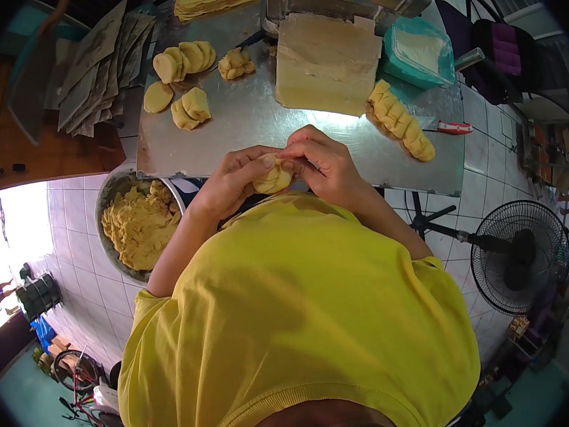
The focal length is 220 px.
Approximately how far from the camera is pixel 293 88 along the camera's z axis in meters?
0.325

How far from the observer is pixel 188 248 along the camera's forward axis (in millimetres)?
274

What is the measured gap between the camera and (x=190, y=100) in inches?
11.80

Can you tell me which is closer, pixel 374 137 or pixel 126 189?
pixel 374 137

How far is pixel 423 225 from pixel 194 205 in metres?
1.130

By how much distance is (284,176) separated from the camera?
0.879 ft

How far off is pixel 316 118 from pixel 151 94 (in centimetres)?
31.4

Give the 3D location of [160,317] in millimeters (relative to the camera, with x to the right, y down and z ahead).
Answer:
(-124, 104, 175)

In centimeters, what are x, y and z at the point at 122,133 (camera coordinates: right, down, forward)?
(-87.4, -43.7, 88.4)

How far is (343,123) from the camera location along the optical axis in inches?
13.92

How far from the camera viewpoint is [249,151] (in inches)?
10.35

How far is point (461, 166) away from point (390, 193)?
1.988ft

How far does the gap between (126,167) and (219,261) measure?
1.943 feet

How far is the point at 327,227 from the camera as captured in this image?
23.3 centimetres

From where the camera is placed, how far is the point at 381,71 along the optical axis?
0.335 metres

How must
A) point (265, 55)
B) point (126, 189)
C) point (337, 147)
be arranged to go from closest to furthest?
point (337, 147) → point (265, 55) → point (126, 189)

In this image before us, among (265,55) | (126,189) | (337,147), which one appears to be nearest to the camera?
(337,147)

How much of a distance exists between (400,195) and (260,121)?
925 millimetres

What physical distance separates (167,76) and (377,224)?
410 mm

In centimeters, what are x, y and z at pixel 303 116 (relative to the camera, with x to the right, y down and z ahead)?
(3.3, -16.8, 35.2)

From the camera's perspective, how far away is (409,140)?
13.29 inches

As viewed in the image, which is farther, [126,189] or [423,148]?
[126,189]
